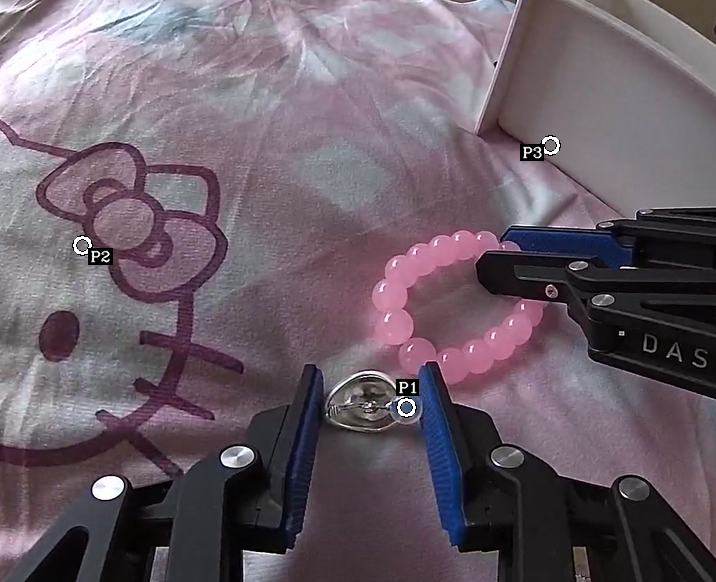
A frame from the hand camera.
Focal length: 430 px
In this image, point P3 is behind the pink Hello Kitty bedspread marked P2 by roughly 10.1 cm.
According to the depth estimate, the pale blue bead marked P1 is 11.7 cm from the camera.
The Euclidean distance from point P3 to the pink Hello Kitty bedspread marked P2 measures 23.5 cm.
